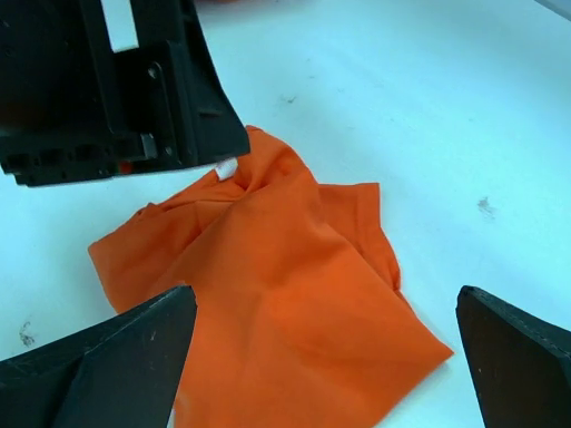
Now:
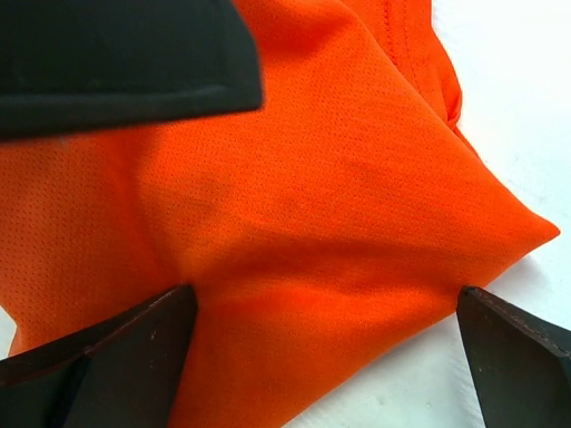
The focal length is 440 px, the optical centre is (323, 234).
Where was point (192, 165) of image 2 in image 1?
[239, 321]
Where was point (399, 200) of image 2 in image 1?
[345, 348]
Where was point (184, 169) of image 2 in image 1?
[235, 323]
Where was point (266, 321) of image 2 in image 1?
[270, 408]
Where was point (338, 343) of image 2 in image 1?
[308, 423]
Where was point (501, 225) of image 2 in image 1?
[398, 364]
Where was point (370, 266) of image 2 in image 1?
[328, 382]
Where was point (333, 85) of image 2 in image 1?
[317, 284]
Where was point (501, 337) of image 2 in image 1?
on the gripper
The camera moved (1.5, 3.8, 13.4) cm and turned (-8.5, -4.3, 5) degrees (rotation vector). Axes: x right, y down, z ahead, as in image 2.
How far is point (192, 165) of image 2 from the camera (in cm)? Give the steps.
Same point in image 1: (239, 321)
Lens distortion: small
Corrected for the turn = (239, 321) rotated by (8.5, 4.3, -5) degrees = (279, 259)
Shift in y = 259 − 165 = 94 px
Pixels from centre = 259 − 234 = 25 px
Depth = (focal length × move down − pixels from centre × move ahead) ÷ shift = (440 × 3.8 − 25 × 13.4) ÷ 94 = (1672 − 335) ÷ 94 = 1337 ÷ 94 = 14.2 cm
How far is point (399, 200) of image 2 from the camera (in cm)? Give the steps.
Same point in image 1: (345, 348)
Lens distortion: small
Corrected for the turn = (345, 348) rotated by (8.5, 4.3, -5) degrees = (384, 277)
Shift in y = 277 − 200 = 77 px
Pixels from centre = 277 − 234 = 43 px
Depth = (focal length × move down − pixels from centre × move ahead) ÷ shift = (440 × 3.8 − 43 × 13.4) ÷ 77 = (1672 − 576.2) ÷ 77 = 1095.8 ÷ 77 = 14.2 cm
